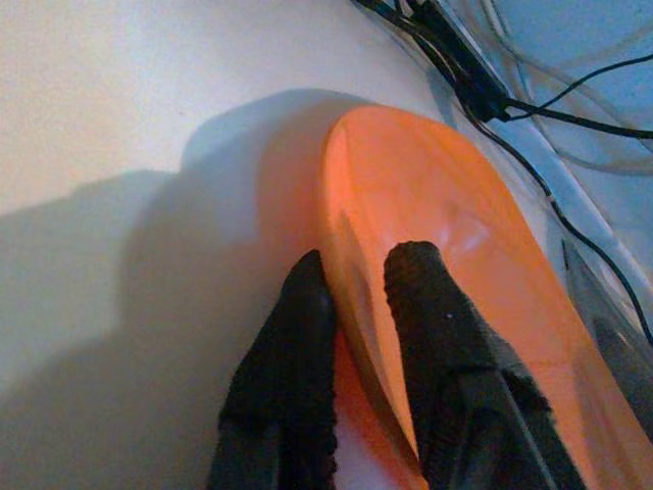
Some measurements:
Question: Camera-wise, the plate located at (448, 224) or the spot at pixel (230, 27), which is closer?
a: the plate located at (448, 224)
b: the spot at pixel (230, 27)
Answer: b

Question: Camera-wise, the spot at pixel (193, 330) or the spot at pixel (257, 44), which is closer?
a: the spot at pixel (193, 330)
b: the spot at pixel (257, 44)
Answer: a

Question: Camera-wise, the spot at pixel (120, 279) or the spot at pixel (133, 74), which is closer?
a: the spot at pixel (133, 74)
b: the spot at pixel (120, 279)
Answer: b

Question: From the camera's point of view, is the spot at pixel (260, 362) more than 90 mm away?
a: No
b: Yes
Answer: a

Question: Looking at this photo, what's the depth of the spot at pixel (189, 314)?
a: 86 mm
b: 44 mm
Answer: a

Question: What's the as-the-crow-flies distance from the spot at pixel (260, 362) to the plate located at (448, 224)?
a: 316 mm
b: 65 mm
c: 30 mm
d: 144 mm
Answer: d

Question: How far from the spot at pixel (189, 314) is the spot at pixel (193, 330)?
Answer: 4 mm.

